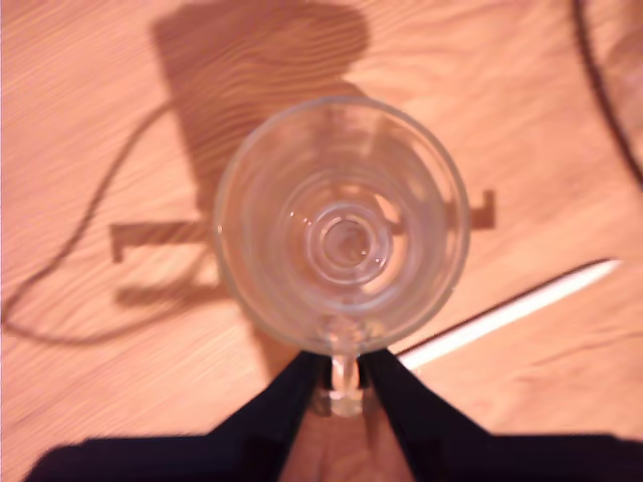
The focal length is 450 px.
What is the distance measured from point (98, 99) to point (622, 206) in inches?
10.55

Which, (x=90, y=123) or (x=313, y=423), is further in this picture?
(x=90, y=123)

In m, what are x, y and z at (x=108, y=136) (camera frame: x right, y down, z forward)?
(-0.111, -0.057, 0.226)

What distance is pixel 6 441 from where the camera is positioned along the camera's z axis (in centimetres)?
23.1

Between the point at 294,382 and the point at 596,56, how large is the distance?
229 mm

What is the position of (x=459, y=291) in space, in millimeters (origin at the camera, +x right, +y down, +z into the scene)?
(65, 21, 234)

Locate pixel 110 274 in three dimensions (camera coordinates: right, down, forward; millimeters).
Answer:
(-112, 12, 229)

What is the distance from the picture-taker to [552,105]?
0.230 m

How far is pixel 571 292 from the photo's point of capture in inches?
9.28

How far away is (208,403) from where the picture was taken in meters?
0.233

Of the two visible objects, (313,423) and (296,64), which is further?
(296,64)

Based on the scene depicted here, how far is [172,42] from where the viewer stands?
22.4cm

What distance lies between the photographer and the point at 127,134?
8.89 inches

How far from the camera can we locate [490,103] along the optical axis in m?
0.229

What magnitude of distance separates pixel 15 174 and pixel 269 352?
154mm

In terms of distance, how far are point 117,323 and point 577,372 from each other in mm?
238

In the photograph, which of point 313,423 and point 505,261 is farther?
point 505,261

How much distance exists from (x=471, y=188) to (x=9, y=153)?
23.1 centimetres

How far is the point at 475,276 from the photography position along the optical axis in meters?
0.234

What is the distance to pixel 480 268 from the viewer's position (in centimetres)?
23.4

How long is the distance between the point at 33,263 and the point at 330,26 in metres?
0.189
